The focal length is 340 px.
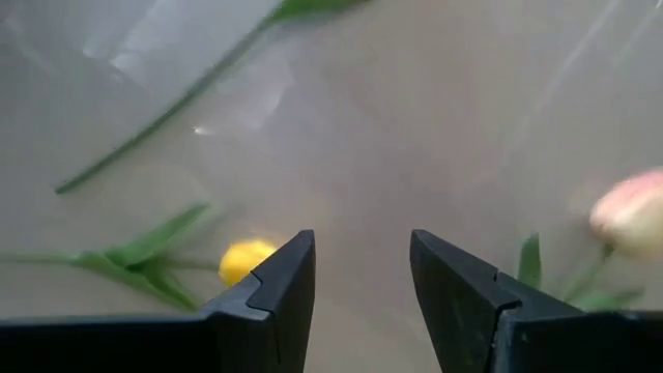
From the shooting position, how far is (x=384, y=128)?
21.6 centimetres

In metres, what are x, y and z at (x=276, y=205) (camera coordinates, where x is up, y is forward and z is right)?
(-0.012, 0.219, -0.040)

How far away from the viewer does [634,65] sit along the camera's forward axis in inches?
7.97

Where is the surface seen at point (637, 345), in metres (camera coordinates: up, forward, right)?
(-0.017, 0.036, 0.032)

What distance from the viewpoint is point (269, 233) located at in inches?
8.59

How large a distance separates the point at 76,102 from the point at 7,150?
64 mm

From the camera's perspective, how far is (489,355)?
62mm

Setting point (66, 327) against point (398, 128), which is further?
point (398, 128)

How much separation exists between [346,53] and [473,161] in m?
0.108

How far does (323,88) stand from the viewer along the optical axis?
0.223m

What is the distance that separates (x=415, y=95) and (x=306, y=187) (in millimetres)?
92

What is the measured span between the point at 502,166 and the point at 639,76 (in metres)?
0.098

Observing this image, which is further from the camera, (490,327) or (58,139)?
(58,139)

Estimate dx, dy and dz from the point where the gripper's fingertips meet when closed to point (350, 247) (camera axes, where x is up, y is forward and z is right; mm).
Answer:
(-20, 103, -2)

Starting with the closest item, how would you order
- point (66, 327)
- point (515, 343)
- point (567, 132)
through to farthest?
point (66, 327), point (515, 343), point (567, 132)

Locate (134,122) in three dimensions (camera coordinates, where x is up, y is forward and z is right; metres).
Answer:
(0.045, 0.236, -0.145)

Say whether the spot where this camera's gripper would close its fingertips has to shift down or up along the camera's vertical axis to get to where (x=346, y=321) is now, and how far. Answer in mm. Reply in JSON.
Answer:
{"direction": "down", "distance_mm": 66}

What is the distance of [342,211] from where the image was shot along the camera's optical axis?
21.4 centimetres

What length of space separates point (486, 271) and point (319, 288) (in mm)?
151

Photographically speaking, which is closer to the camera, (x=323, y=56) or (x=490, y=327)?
(x=490, y=327)

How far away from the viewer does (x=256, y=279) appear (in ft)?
0.230

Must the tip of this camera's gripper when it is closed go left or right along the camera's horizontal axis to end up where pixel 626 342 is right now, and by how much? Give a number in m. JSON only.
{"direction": "right", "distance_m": 0.021}

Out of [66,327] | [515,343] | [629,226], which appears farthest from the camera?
[629,226]

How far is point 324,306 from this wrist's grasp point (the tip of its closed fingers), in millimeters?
118

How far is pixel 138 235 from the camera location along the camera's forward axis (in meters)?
0.228

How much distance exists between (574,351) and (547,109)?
20.2 cm

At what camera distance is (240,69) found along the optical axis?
0.756 ft
